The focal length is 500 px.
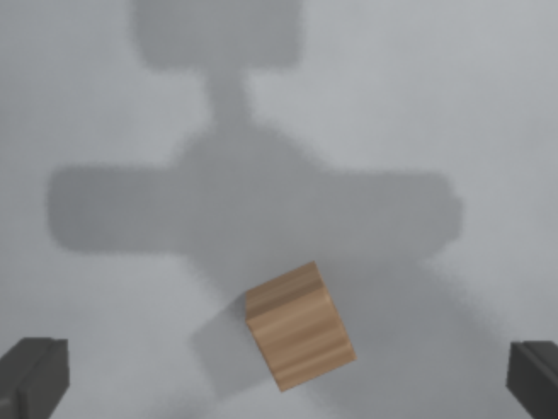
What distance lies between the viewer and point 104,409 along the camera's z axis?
23.8 cm

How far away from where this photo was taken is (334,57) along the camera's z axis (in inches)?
8.13

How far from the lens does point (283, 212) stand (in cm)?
22.1

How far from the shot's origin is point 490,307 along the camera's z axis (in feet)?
0.775

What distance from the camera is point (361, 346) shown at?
23.7 centimetres

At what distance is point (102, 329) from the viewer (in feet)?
0.750

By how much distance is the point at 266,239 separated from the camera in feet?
0.732
